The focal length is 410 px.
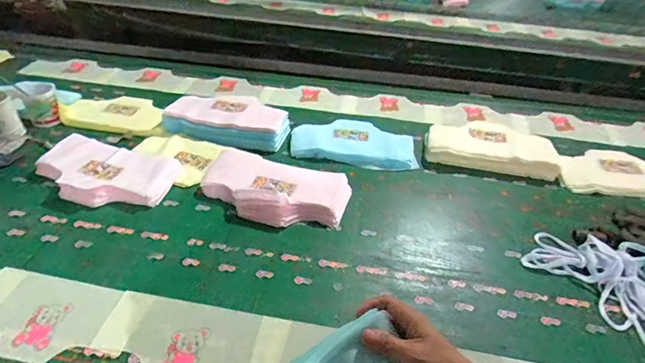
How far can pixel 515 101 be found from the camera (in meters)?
1.359

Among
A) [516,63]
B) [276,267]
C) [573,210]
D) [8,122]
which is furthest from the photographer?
[516,63]

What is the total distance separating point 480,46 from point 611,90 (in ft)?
1.697

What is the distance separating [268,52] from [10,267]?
4.861ft

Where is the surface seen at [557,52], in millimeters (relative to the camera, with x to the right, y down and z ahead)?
(972, -534, 1692)

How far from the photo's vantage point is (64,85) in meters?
1.281

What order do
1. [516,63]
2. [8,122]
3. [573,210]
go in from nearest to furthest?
[573,210] < [8,122] < [516,63]

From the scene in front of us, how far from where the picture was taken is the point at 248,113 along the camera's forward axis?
1.091 metres

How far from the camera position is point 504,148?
1028 millimetres

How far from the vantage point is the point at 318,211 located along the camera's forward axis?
34.85 inches

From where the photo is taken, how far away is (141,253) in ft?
2.685

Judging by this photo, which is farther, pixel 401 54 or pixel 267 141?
pixel 401 54

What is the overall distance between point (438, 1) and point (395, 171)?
123.2 cm

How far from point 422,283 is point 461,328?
0.104 meters

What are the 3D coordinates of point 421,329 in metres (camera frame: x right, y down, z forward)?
(0.112, 0.167, 0.461)

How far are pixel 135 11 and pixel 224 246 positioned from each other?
1.616 m

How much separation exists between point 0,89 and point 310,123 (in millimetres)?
815

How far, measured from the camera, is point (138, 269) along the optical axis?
79.4 centimetres

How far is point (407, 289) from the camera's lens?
769mm

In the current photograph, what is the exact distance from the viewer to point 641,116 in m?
1.257

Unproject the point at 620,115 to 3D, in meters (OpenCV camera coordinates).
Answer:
(0.924, -0.206, 1.268)

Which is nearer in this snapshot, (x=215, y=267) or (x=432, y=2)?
(x=215, y=267)

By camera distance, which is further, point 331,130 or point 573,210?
point 331,130
